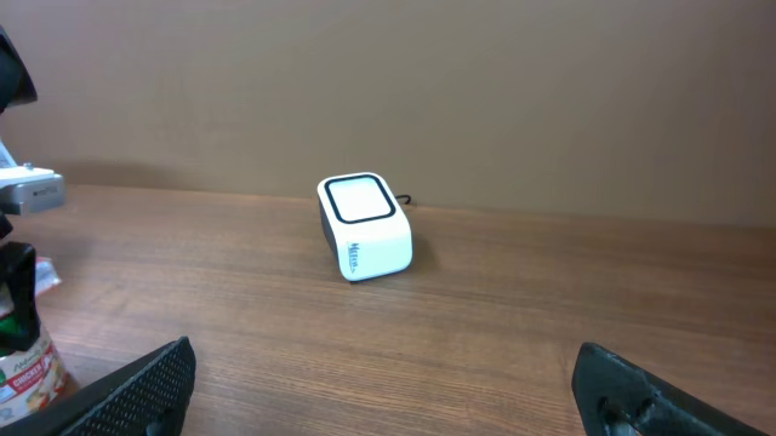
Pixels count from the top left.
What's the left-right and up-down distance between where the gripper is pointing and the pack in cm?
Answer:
26.1 left, 14.9 down
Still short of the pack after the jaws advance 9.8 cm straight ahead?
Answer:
Yes.
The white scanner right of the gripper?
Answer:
No.
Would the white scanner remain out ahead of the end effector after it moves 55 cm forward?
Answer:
No.
